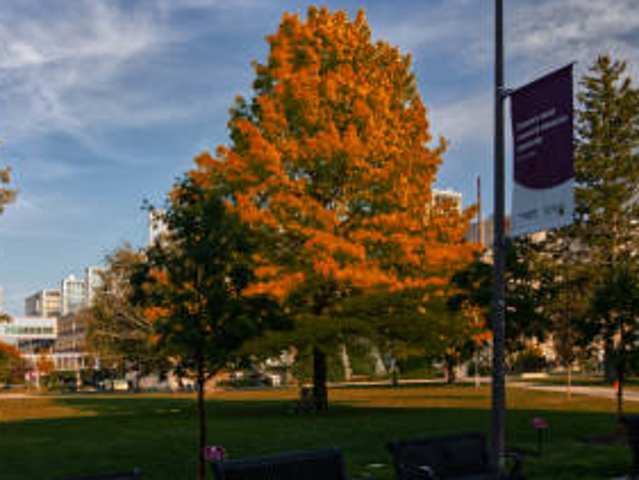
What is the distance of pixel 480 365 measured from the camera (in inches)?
2896

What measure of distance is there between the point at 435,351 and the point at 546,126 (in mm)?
15505

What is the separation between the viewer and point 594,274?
4098 centimetres

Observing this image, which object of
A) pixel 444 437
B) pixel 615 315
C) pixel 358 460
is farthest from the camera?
pixel 615 315

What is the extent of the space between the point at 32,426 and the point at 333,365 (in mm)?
13373

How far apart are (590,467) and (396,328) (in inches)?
425

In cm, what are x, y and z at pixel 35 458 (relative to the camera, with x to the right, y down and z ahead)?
(-648, 496, 1606)

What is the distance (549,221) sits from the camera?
385 inches

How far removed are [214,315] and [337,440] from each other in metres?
8.35

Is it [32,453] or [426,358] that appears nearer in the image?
[32,453]

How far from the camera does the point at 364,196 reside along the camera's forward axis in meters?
23.7

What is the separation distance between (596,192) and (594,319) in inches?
1004

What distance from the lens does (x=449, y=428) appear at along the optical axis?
21125mm

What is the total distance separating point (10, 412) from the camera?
33.3 meters

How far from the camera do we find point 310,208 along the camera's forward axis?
22.7 meters

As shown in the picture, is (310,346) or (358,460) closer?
(358,460)

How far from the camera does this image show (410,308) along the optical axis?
2356cm

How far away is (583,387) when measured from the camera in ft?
157

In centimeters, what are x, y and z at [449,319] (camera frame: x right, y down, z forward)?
(399, 245, 2363)

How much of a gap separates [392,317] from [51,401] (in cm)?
2791

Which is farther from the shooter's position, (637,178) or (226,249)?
(637,178)

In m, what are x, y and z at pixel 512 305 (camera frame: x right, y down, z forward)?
(4.28, 1.44, 17.06)

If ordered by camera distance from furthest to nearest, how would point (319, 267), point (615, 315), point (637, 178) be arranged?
1. point (637, 178)
2. point (319, 267)
3. point (615, 315)
